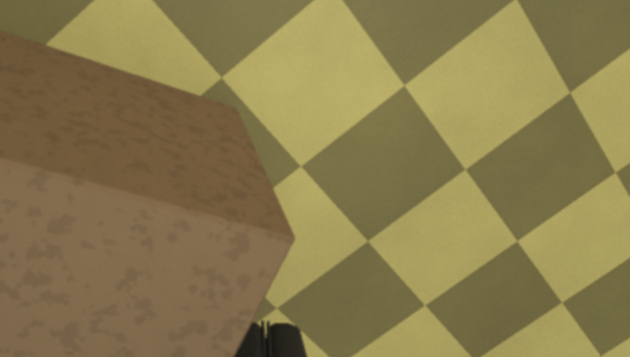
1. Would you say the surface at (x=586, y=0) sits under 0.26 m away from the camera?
Yes.
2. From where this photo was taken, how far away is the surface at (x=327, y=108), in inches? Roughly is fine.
7 in.
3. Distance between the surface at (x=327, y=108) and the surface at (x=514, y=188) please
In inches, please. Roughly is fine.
3 in.
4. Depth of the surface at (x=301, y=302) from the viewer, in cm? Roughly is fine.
20 cm.
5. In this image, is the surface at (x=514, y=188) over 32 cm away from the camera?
No.
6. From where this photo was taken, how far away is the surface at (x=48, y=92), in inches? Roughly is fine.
5 in.
